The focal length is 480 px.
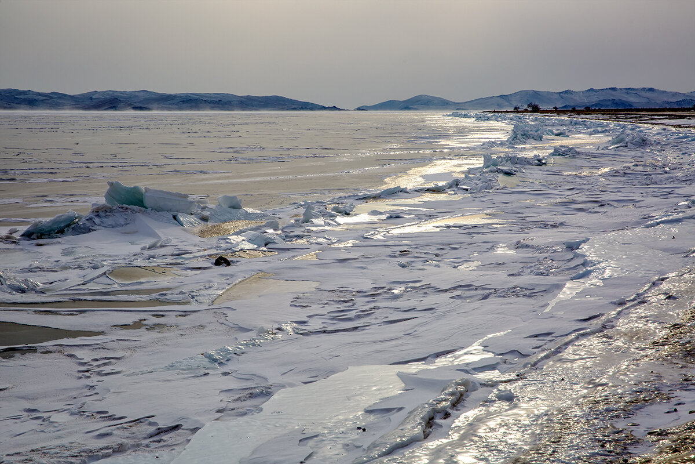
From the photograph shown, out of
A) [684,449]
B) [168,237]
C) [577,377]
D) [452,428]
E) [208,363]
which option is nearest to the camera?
[684,449]

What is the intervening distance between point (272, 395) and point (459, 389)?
107 centimetres

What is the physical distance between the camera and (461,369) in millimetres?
2926

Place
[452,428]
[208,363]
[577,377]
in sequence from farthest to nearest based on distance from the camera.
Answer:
[208,363] → [577,377] → [452,428]

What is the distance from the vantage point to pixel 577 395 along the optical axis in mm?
2471

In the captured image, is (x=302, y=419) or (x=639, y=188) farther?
(x=639, y=188)

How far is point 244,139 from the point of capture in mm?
27812

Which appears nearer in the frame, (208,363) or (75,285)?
(208,363)

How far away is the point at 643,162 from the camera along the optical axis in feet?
46.6

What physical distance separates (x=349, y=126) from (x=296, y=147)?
28327 mm

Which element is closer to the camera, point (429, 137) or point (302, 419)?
point (302, 419)

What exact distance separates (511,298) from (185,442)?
2.88 meters

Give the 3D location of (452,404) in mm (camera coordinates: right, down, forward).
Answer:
(537, 885, 2467)

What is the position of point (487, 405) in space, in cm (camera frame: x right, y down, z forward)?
(72, 88, 245)

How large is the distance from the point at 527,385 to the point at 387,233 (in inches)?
170

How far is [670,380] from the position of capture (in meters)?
2.50

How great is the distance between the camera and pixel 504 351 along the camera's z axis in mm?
3143

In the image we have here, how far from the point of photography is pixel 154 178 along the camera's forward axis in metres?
12.3

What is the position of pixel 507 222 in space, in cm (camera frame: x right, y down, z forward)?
(244, -15, 734)

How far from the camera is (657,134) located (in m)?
23.2

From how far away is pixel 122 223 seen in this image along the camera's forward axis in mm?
7234

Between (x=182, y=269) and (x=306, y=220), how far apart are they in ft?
8.09

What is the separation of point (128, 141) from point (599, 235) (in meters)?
24.9
